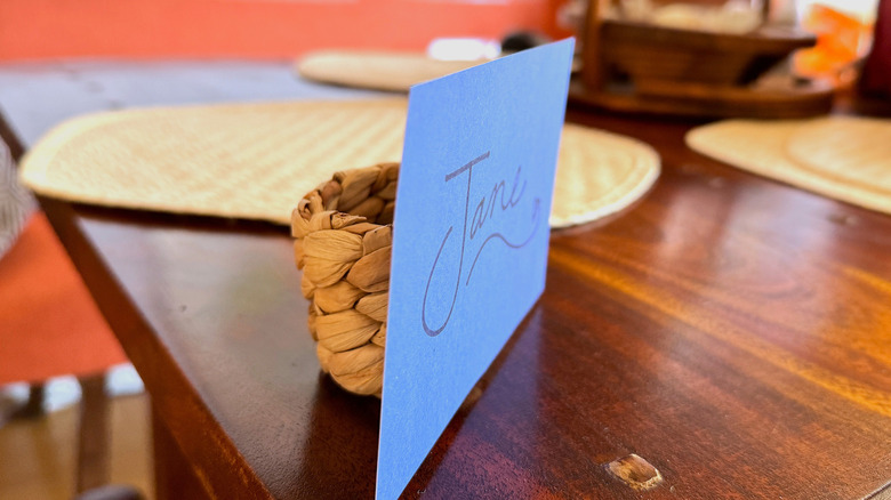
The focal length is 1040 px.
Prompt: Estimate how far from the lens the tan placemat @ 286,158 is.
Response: 66.5 centimetres

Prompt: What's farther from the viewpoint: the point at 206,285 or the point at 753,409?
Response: the point at 206,285

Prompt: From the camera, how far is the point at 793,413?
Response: 38.3 centimetres

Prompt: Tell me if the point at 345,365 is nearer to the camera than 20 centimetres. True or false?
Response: false

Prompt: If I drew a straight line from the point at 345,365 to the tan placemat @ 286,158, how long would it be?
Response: 32.6 centimetres

